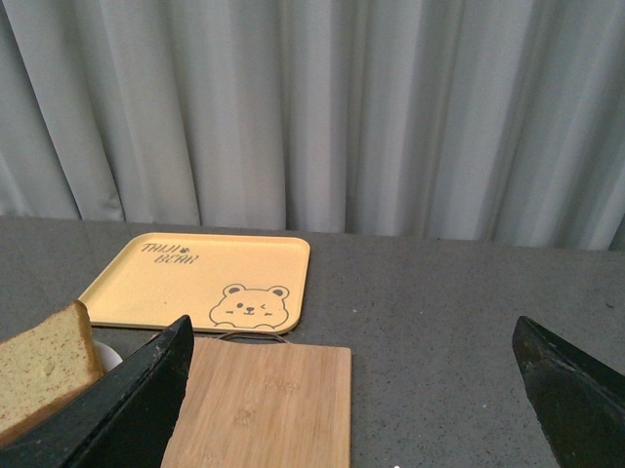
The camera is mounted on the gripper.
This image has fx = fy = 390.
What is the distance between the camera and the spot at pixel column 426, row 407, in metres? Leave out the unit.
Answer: 0.400
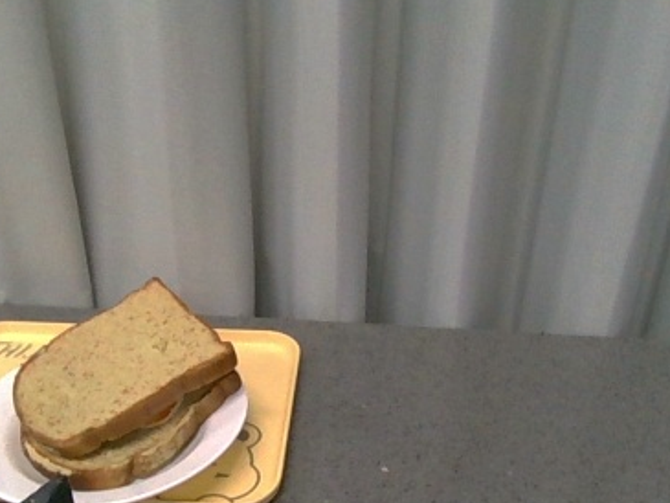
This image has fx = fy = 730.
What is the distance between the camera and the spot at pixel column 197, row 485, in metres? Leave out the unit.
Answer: 0.495
